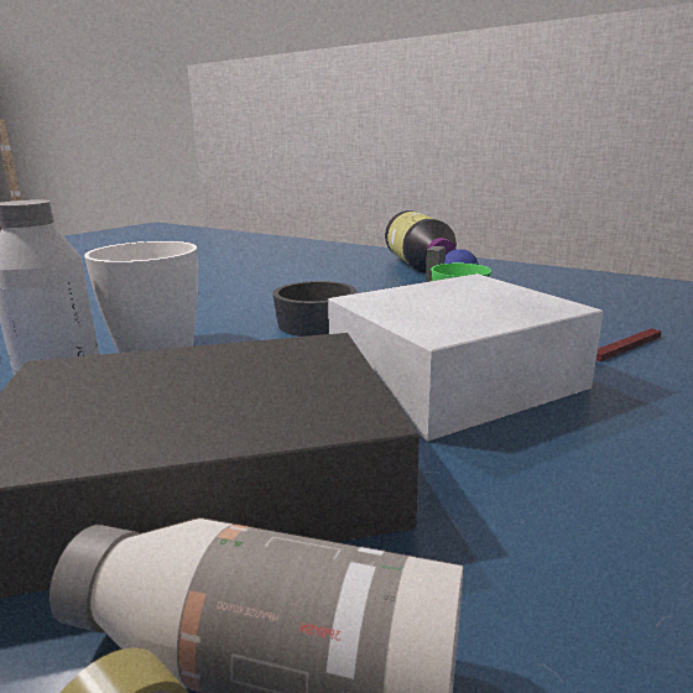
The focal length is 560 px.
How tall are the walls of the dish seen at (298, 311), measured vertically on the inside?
2.3 centimetres

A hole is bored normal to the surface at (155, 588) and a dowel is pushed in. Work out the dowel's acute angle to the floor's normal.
39°

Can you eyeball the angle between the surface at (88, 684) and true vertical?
80°

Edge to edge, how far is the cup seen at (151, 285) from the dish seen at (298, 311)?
6.5 centimetres

